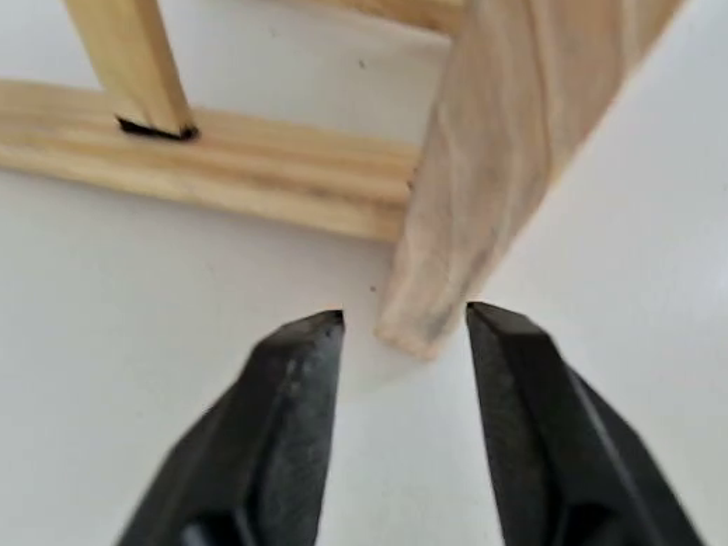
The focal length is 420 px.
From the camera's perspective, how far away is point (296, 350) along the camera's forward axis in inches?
2.77

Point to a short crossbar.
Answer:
(121,28)

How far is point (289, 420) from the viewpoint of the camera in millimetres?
62

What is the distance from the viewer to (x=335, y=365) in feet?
0.28

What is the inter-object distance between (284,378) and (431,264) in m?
0.06

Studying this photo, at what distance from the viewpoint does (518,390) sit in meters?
0.06

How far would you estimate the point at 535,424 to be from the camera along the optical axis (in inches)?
2.34

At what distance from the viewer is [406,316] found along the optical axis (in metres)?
0.14

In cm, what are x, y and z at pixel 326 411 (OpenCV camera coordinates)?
(-0.7, 2.6, 7.9)

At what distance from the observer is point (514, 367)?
0.216 feet

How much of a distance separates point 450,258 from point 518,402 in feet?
0.17

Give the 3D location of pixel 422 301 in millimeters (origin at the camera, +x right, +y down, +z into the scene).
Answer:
(18, 9, 127)

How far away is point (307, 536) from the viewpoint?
0.07m
